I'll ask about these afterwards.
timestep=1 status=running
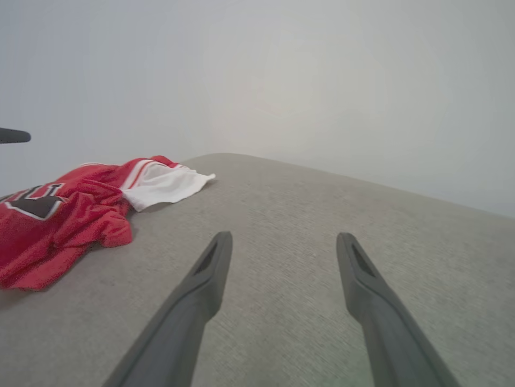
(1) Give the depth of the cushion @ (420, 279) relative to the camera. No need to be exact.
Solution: 19 centimetres
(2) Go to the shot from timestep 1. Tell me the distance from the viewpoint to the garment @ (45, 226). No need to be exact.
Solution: 29 centimetres
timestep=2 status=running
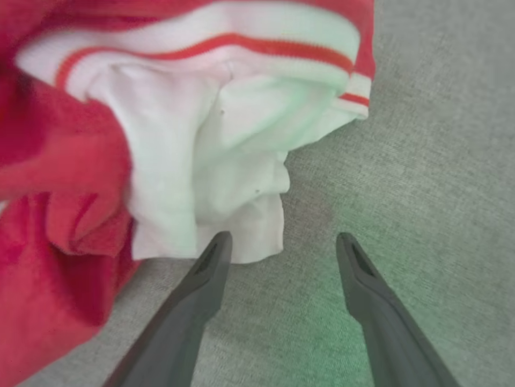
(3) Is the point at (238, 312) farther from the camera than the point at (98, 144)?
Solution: yep
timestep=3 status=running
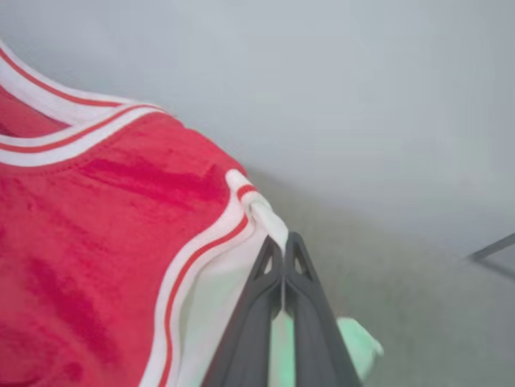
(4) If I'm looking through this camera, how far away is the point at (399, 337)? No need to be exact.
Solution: 15 centimetres
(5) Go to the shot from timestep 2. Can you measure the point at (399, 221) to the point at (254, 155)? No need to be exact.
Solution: 7 centimetres
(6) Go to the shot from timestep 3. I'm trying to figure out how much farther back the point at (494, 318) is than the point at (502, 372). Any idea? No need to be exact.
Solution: 2 centimetres
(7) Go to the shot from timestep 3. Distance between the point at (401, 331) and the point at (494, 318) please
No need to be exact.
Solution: 7 centimetres
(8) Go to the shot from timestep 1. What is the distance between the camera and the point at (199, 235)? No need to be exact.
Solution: 33 centimetres
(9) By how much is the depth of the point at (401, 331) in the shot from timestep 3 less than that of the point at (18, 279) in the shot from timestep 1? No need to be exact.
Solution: 11 centimetres
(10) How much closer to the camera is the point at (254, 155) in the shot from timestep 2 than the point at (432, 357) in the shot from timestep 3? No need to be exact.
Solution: 5 centimetres
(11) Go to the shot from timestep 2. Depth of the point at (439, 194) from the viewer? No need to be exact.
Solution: 12 centimetres
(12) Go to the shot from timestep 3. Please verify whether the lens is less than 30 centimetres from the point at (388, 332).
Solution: yep
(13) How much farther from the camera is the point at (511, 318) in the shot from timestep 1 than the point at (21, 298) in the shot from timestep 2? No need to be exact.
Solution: 6 centimetres
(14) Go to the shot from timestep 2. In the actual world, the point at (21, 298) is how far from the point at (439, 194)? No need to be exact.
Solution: 16 centimetres
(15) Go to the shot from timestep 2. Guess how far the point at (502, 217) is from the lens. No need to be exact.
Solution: 11 centimetres
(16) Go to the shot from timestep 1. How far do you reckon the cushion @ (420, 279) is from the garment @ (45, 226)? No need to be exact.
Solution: 37 centimetres
